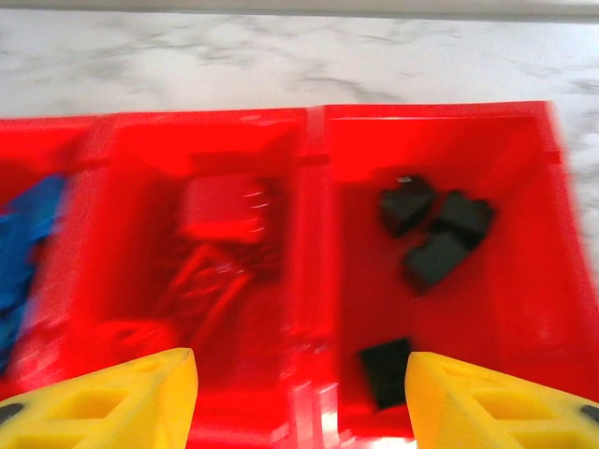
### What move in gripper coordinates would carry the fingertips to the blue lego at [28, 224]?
0.172 meters left / 0.021 meters down / 0.137 meters forward

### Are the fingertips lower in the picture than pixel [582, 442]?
No

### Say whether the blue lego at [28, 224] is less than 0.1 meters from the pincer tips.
No

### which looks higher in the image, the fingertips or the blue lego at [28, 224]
The blue lego at [28, 224]

